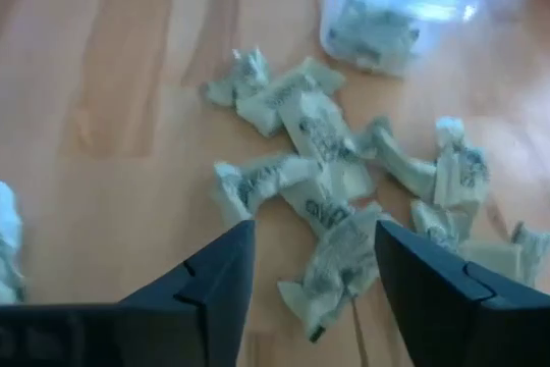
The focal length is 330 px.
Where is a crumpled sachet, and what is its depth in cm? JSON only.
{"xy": [331, 267], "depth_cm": 13.2}
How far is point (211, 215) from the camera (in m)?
0.148
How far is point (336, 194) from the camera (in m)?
0.150
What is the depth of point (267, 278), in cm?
13.8
